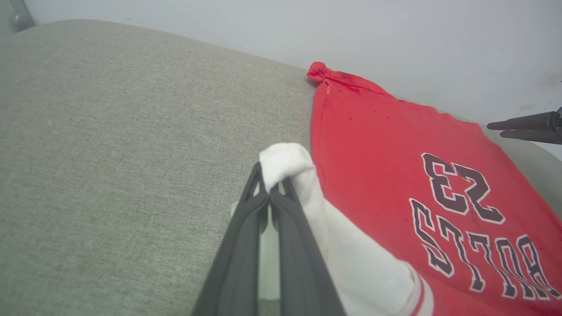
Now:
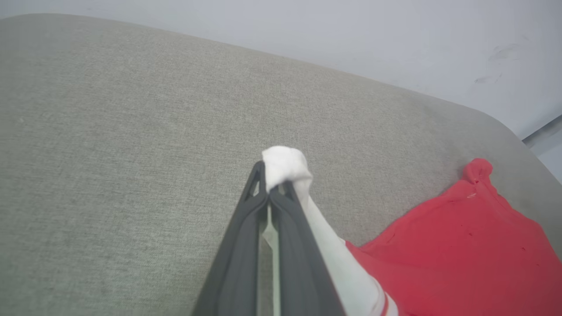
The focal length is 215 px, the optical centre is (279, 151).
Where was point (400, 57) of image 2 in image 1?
[438, 79]
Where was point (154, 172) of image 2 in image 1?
[185, 191]
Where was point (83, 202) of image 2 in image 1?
[104, 222]
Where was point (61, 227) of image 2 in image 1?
[76, 249]
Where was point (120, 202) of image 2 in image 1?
[144, 225]
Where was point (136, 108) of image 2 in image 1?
[170, 118]
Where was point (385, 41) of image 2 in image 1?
[423, 62]
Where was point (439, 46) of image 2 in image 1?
[482, 69]
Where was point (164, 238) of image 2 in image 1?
[191, 273]
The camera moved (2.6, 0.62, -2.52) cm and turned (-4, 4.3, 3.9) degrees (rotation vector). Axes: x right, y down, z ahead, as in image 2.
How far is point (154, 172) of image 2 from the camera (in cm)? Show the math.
In image 1: (185, 191)
Lens distortion: small
Corrected for the turn = (185, 191) rotated by (4, -4.3, -3.9) degrees = (169, 184)
Shift in x = 169 - 154 = 15 px
Pixels from centre = 169 - 279 = -110 px
Depth = (focal length * move right - pixels from centre * move ahead) / shift = (215 * 2.6 - (-110) * (-2.52)) / 15 = (559 - 277.2) / 15 = 281.8 / 15 = 18.8 cm
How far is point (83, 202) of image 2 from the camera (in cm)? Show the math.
In image 1: (104, 222)
Lens distortion: too large to triangulate
Estimated depth ≈ 15.7 cm
